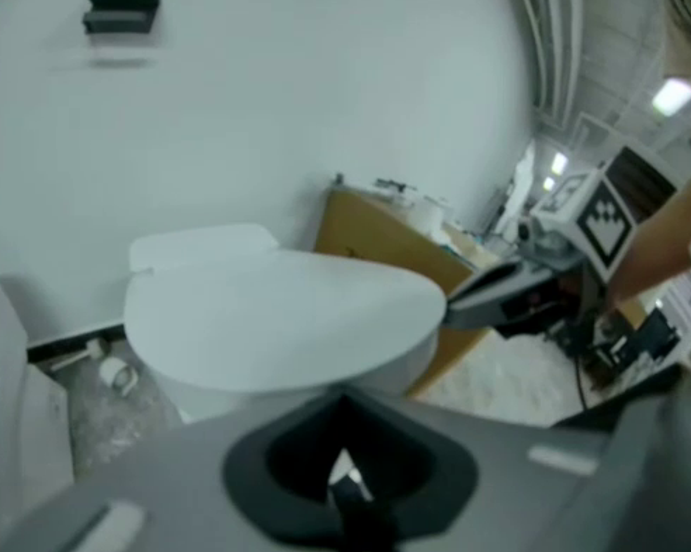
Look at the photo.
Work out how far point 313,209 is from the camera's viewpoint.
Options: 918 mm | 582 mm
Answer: 918 mm
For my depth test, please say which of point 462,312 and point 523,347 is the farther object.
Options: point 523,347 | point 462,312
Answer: point 523,347
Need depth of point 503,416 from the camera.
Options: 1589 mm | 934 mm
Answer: 934 mm
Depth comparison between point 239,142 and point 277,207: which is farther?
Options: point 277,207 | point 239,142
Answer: point 277,207
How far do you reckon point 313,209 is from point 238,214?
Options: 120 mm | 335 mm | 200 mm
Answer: 335 mm
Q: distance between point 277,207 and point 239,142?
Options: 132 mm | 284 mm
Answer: 284 mm
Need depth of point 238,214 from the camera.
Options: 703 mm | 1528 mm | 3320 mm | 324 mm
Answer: 703 mm
